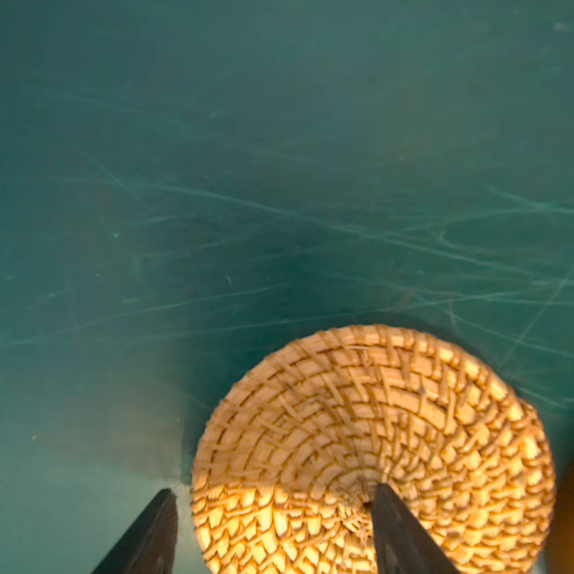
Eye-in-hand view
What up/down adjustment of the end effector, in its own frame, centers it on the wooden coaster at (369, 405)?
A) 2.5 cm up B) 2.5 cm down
A) 2.5 cm up

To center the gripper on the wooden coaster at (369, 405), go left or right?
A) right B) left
A) right

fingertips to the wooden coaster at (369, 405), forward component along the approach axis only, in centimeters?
0.8 cm

